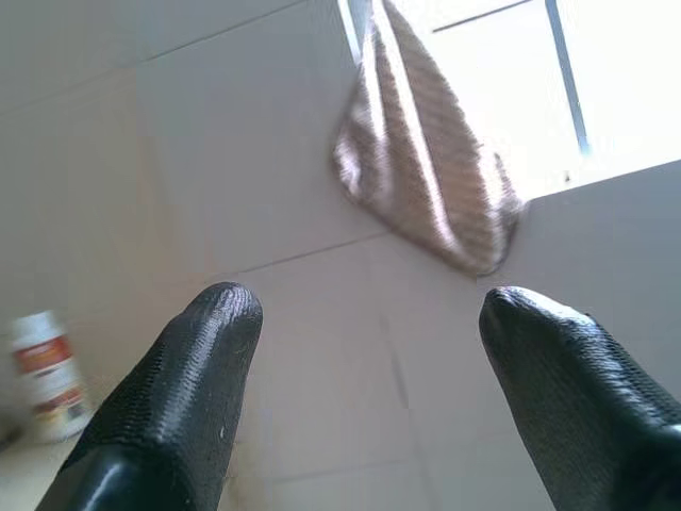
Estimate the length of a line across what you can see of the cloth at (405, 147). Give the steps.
True size ~ 23.2 cm
Endpoints: (360, 77), (487, 273)
Size in pixels = sqrt((487 - 360)**2 + (273 - 77)**2) = 234 px
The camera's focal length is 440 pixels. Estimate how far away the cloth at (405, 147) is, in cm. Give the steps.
Distance from the camera = focal length * true size / size in pixels = 440 * 23.2 / 234 = 43.6 cm
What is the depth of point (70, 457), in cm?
5.7
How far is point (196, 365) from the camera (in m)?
0.066
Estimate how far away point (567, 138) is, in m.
0.493
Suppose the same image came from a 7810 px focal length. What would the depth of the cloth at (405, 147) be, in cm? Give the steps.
Distance from the camera = focal length * true size / size in pixels = 7810 * 23.2 / 234 = 774.3 cm
